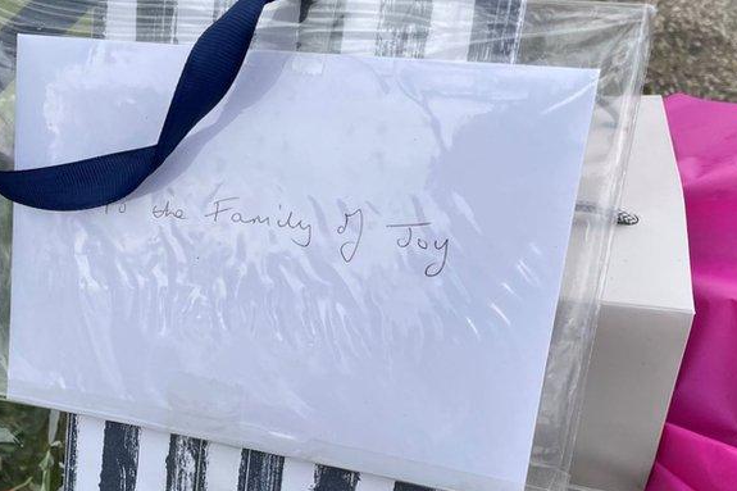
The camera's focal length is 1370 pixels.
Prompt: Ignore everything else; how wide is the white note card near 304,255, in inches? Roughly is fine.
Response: 8

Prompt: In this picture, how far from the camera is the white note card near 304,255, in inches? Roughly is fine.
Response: 20

